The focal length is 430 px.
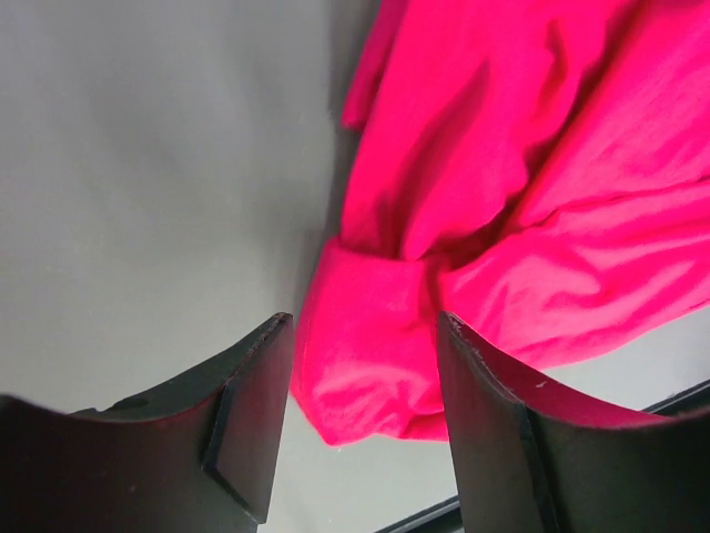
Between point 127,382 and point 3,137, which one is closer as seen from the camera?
point 3,137

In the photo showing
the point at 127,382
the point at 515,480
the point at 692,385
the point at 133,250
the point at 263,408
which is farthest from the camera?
the point at 692,385

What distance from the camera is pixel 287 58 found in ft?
0.495

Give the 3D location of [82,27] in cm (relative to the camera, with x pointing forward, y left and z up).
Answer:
(12.9, 8.4, 7.2)

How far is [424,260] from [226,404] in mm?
118

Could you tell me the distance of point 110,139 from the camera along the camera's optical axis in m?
0.144

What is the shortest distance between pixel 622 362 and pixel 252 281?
266 millimetres

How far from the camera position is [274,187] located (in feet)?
0.555

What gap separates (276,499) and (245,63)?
0.744ft

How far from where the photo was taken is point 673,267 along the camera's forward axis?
25.2 centimetres

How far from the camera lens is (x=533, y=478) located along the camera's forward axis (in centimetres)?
6.2

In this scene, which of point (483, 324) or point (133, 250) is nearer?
point (133, 250)

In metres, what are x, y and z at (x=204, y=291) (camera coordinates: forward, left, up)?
(0.179, 0.064, -0.010)

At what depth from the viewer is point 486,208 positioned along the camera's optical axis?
17.8cm

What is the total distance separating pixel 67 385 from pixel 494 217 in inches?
7.67

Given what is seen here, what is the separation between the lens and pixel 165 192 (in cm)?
15.7

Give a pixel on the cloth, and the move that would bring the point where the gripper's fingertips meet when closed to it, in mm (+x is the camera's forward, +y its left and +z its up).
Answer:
(378,366), offset (42, -7, -25)

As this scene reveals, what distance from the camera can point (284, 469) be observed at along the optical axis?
9.41 inches
